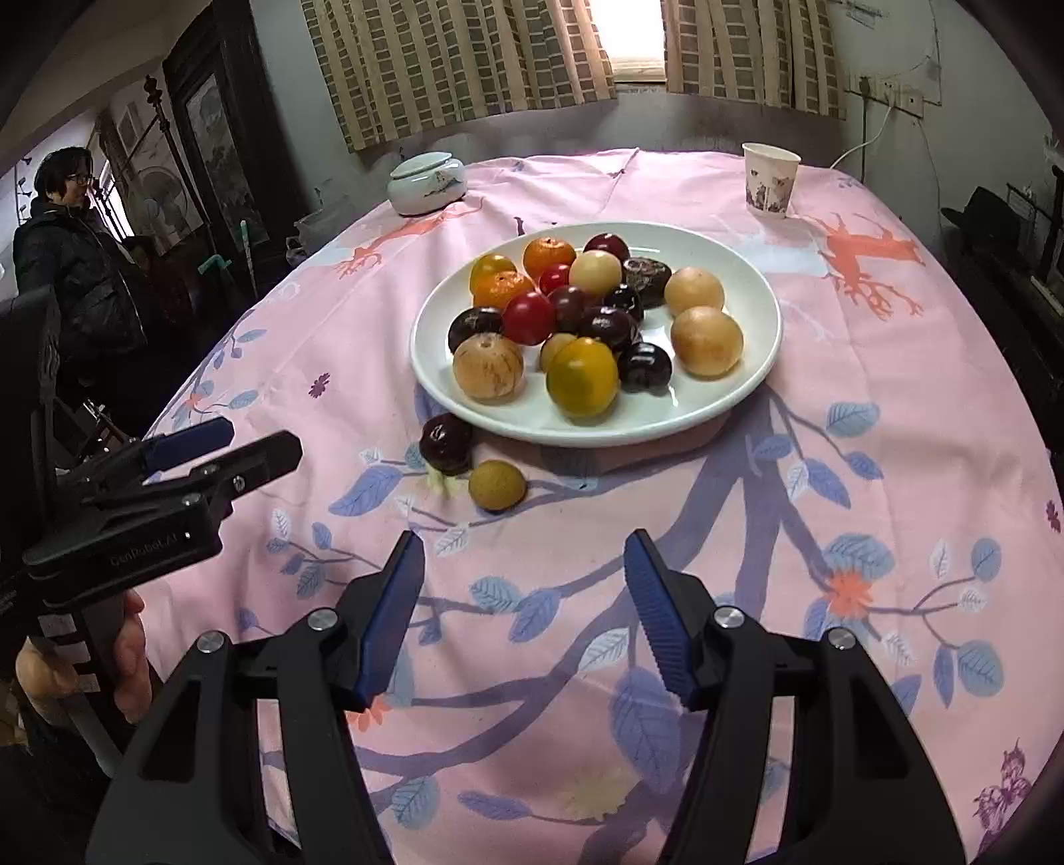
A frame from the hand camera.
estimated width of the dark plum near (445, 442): 1.1 in
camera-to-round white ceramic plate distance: 11.9 in
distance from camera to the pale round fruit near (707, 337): 8.3 in
